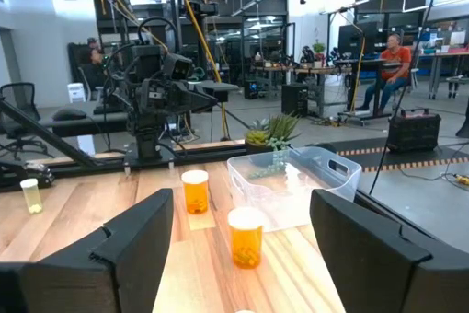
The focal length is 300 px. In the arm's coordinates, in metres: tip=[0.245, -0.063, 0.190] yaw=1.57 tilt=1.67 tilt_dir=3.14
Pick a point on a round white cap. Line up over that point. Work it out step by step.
Round white cap: pixel (194, 176)
Going straight down, the gripper lands: below the image
Offset right in the image ≈ -0.056 m
Offset up in the image ≈ 0.385 m
Image right, in the arm's axes = (cos(yaw), sin(yaw)) = (cos(1.57), sin(1.57)) = (0.001, 1.000)
Image up, in the arm's axes = (-sin(yaw), cos(yaw)) = (-1.000, 0.001)
Move = offset right × image right + offset up × image up = -0.056 × (0.001, 1.000) + 0.385 × (-1.000, 0.001) = (-0.385, -0.056) m
New position = tip + move = (0.245, -0.063) + (-0.385, -0.056) = (-0.140, -0.119) m
Length of the move = √((-0.385)² + (-0.056)²) = 0.389 m
Already lined up (within 0.02 m)? 0.389 ≥ 0.02, so no
